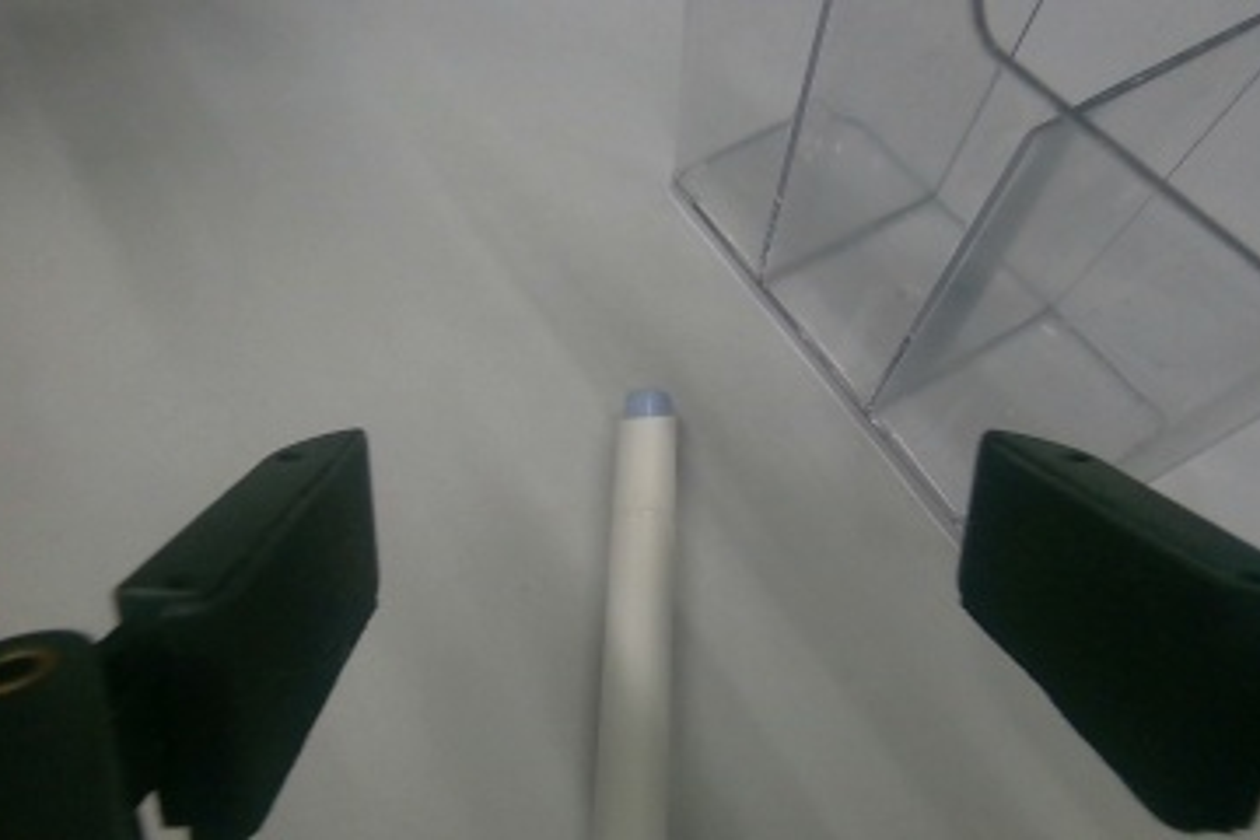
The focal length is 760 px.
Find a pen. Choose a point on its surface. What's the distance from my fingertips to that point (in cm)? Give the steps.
Where the fingertips would meet: at (643, 464), depth ~ 11.2 cm
Pen: at (635, 596), depth ~ 14.5 cm
Forward = object depth - fingertip depth = 14.5 - 11.2 = 3.3 cm
Right of the fingertips ~ 0.1 cm
Down from the fingertips ~ 2.7 cm
Straight-line distance = sqrt(forward**2 + right**2 + down**2) = sqrt(3.3**2 + 0.1**2 + 2.7**2) = 4.3 cm
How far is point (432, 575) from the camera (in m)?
0.157
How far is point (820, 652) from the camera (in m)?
0.148
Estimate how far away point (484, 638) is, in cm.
15.1
